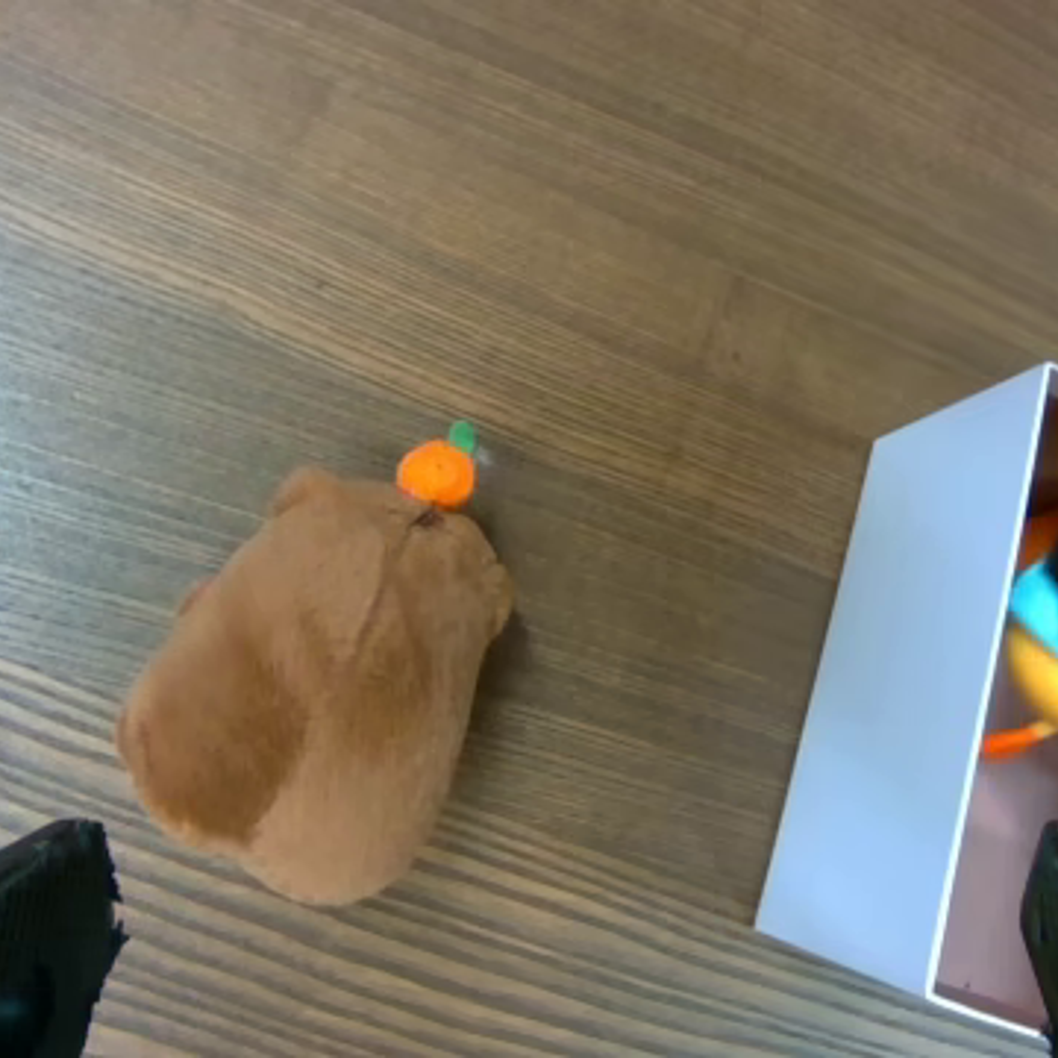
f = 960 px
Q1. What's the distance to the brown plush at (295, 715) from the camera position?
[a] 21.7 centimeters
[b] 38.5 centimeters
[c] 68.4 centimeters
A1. [a]

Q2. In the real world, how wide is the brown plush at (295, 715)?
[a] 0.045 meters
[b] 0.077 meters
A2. [b]

